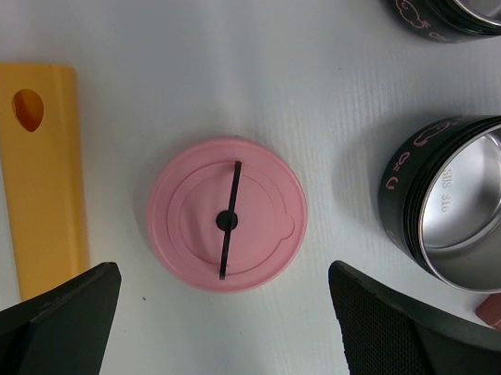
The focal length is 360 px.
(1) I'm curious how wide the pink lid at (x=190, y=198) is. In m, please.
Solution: 0.119 m
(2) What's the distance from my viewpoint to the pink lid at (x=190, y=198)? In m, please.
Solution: 0.269 m
